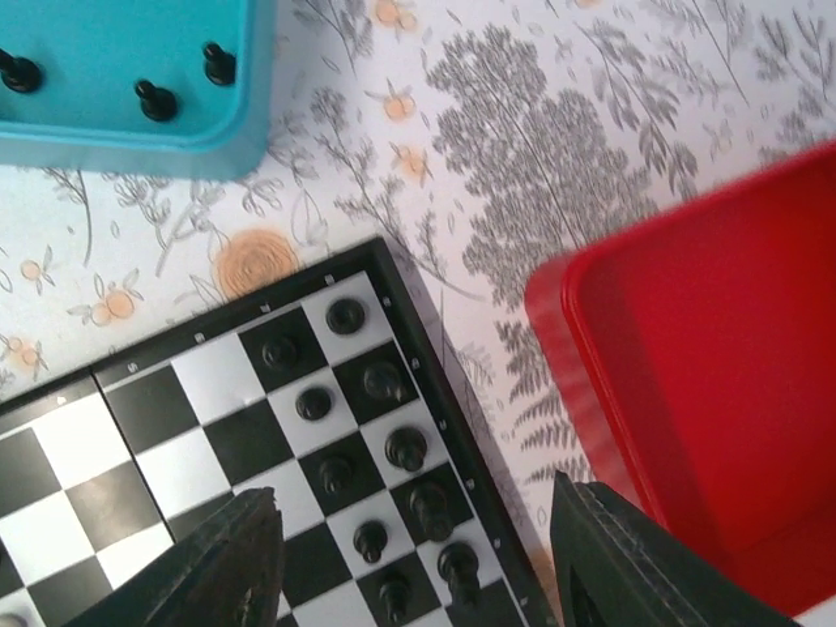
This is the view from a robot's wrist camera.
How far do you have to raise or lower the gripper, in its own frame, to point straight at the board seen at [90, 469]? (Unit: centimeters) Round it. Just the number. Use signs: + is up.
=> -9
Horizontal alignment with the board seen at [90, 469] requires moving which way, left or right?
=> left
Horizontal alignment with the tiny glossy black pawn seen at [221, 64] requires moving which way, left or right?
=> left
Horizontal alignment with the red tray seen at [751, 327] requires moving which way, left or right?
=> right
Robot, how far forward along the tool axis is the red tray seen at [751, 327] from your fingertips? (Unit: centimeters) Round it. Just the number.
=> 20
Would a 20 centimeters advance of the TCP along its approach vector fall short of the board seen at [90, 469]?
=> no
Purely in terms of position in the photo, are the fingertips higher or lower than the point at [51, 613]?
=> higher
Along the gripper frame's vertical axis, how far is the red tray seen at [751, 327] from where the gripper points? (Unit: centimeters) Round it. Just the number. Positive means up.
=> -6
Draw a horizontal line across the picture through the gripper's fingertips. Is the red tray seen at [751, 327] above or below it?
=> above
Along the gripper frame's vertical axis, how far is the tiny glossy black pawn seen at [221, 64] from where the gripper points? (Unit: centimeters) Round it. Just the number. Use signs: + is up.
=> 7
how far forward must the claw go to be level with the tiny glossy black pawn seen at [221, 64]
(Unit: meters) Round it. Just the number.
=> 0.20
